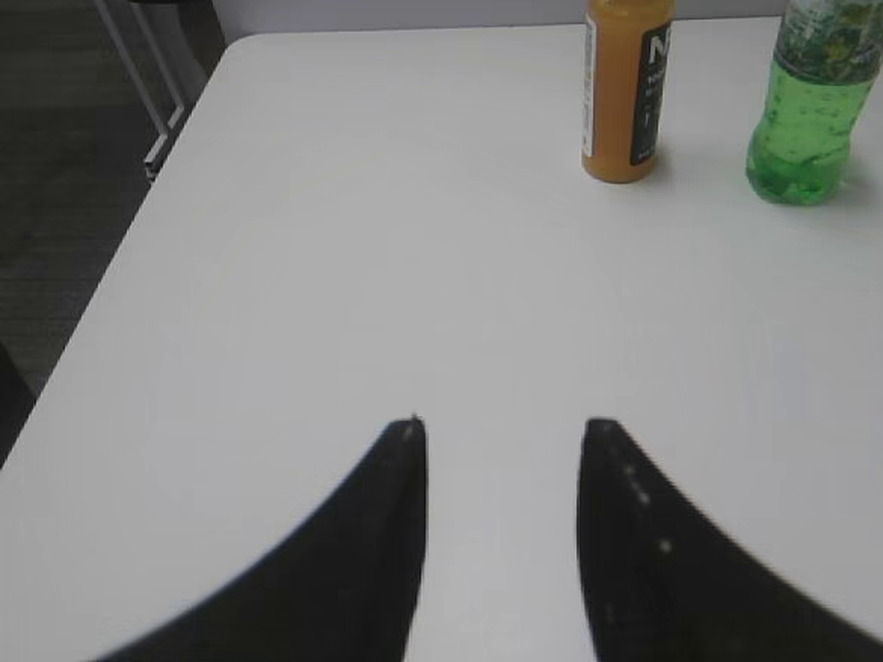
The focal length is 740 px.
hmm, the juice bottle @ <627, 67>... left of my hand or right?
right
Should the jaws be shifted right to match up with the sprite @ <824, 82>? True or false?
true
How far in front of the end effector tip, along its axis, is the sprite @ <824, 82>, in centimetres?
31.9
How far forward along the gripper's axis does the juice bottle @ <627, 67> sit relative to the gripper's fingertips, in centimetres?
35.4
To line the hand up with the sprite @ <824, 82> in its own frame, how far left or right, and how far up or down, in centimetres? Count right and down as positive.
(18.0, -3.1)
